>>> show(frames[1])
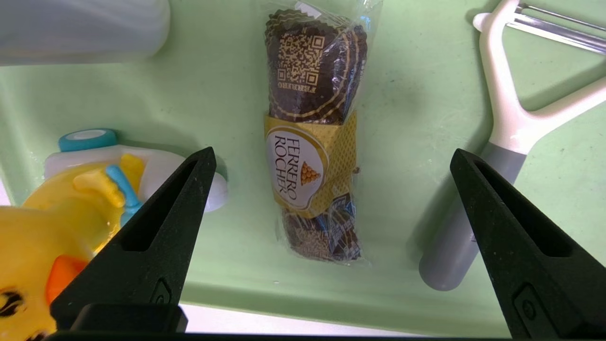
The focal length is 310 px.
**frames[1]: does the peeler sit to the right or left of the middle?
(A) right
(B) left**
A

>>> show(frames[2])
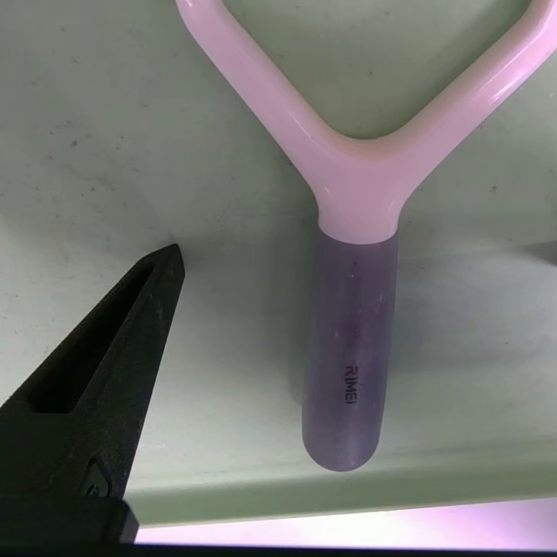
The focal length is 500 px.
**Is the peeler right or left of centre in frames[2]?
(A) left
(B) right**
B

